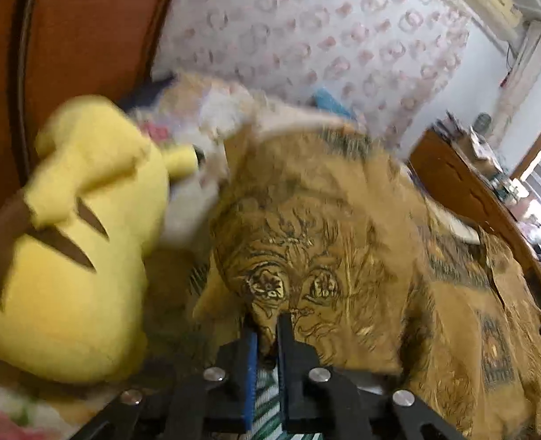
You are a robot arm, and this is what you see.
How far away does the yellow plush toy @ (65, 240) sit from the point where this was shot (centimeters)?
20.5 centimetres
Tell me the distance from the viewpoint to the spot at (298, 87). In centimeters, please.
188.4 centimetres
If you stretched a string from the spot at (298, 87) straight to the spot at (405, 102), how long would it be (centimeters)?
88.9 centimetres
